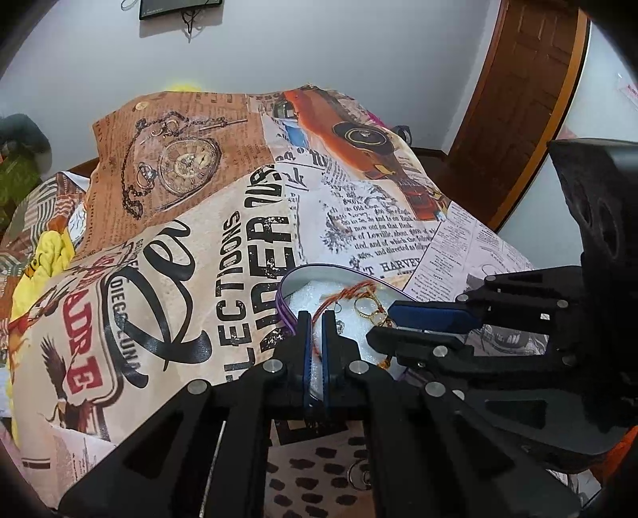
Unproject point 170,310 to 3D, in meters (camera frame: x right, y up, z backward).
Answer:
(-0.125, -0.045, -0.175)

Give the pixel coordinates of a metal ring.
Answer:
(361, 475)

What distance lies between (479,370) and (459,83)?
222.1 centimetres

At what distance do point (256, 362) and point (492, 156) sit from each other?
81.47 inches

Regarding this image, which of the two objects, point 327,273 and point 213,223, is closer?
point 327,273

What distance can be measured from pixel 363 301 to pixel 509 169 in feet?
6.29

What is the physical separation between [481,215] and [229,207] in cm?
180.3

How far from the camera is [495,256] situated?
245mm

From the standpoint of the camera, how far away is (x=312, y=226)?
9.49 inches

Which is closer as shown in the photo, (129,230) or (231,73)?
(129,230)

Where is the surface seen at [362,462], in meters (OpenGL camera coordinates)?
(0.024, -0.118, -0.102)

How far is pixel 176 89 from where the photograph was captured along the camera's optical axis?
2.848 feet

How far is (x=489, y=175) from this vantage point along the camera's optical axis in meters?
1.52

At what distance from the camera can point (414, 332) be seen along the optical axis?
0.12 metres

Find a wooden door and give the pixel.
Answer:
[518, 103]

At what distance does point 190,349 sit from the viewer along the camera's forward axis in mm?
146

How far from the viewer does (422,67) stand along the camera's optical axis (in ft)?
3.98

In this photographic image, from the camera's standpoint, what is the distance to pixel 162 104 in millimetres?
372

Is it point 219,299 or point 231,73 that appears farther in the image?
point 231,73

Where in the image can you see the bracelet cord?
(346, 293)
